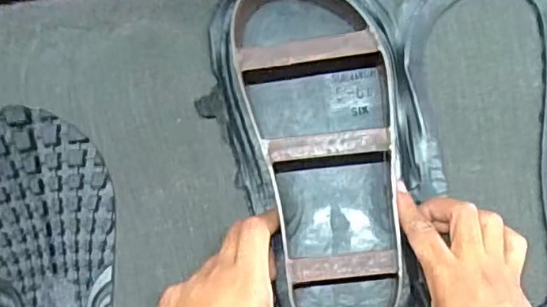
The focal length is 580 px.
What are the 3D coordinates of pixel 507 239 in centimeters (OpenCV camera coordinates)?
(17.2, 6.3, 40.8)

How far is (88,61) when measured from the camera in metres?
0.478

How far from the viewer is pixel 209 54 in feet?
1.540

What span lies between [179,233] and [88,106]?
122mm

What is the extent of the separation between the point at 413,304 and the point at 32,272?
0.948 feet

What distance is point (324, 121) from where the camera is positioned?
17.73 inches

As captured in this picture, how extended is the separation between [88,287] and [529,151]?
355mm

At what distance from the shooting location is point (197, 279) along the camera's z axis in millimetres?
396

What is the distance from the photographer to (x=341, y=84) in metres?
0.453

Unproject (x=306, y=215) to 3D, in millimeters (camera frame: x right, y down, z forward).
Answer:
(26, 48, 441)

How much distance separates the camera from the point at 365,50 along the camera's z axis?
417 millimetres

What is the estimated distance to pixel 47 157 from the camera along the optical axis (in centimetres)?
46.3

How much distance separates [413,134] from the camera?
0.447 m

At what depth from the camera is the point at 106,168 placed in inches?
18.27

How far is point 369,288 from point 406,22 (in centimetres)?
20.7

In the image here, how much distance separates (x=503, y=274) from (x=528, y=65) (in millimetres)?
171

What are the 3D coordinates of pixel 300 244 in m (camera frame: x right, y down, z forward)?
(0.022, 0.070, 0.437)

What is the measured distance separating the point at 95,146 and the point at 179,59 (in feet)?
0.308
